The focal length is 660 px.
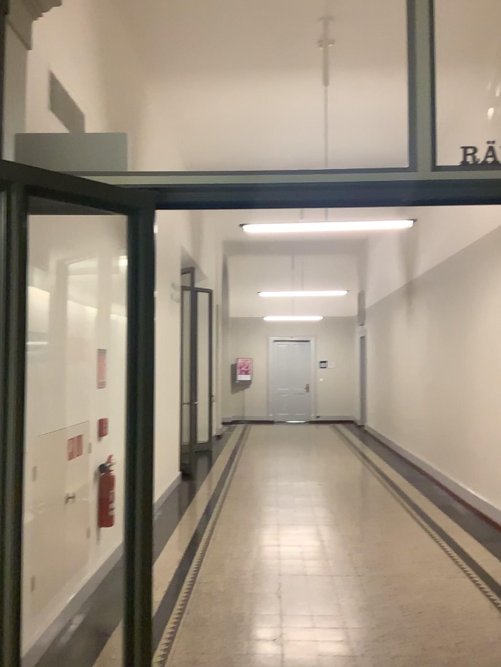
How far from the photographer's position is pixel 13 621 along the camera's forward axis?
1598 mm

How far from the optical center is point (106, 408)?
6.28 ft

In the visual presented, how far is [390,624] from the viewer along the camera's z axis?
4013 mm

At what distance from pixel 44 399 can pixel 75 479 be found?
0.25 m

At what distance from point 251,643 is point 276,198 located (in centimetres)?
282

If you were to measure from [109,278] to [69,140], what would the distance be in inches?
21.2

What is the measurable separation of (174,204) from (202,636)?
2.89 meters

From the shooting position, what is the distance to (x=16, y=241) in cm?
158

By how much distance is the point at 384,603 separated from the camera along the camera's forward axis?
14.2 ft

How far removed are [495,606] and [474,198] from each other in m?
3.36

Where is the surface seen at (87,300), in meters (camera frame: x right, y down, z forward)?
(-0.45, -0.09, 1.80)

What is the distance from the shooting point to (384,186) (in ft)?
6.51

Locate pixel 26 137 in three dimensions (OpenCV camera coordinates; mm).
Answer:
(-691, -606, 2005)

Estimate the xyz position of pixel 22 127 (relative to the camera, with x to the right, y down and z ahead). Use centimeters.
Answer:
(-84, -76, 241)

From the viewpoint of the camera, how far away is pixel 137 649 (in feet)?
5.84

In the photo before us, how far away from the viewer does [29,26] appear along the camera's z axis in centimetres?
231

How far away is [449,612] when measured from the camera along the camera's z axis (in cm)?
420

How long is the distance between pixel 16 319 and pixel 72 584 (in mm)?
713
